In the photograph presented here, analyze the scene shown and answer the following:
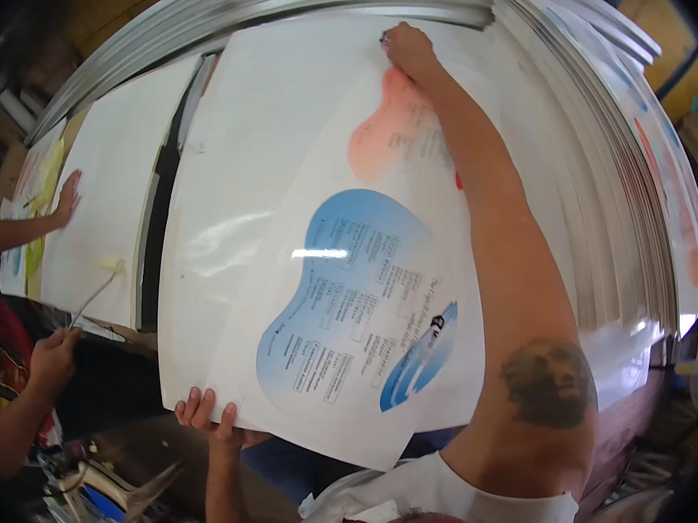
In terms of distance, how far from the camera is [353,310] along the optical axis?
31.9cm

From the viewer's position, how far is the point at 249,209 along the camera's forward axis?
1.120 feet

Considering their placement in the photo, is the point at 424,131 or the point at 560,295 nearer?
the point at 560,295

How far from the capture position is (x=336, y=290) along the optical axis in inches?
12.81

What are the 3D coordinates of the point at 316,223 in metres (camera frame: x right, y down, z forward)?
(-0.041, -0.048, 0.340)

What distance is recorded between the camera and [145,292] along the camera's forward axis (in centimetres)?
39.6

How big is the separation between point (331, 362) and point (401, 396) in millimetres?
97

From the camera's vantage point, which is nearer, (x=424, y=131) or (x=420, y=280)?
(x=420, y=280)

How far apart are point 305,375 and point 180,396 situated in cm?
19.8

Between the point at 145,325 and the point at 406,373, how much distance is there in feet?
1.51

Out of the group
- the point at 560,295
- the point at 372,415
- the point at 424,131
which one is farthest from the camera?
the point at 424,131

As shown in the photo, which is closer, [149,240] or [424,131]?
[424,131]

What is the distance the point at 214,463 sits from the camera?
0.31 metres

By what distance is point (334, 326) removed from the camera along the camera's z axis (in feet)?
1.03

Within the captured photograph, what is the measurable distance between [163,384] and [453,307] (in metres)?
0.42

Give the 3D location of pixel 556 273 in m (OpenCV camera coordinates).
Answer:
(0.192, 0.013, 0.193)

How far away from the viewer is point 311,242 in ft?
1.10

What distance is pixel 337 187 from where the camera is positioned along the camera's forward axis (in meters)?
0.35

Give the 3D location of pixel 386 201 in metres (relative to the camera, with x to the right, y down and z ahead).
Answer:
(0.050, -0.079, 0.346)

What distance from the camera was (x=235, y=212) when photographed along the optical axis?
0.34 m

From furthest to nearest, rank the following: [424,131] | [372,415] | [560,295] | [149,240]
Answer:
[149,240]
[424,131]
[372,415]
[560,295]

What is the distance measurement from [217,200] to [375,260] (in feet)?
0.78

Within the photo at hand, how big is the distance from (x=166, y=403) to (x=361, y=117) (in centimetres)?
53.0
